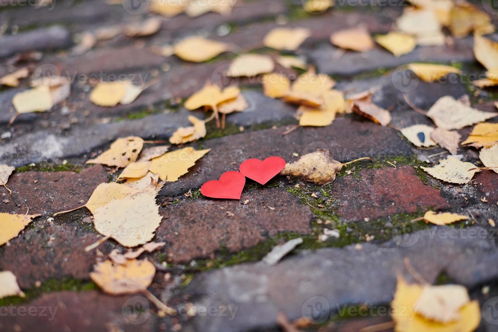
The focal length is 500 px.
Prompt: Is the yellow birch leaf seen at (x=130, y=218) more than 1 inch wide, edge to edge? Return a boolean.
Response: true

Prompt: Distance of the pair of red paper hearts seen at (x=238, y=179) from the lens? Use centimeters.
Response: 38.5 centimeters

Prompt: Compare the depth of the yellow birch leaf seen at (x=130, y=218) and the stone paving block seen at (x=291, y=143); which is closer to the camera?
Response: the yellow birch leaf

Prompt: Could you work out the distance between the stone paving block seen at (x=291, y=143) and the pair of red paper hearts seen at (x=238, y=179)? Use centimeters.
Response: 6.5 centimeters

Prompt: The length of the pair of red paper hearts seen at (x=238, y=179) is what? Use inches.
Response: 2.7 inches

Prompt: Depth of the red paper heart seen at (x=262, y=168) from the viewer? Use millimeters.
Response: 391 millimeters

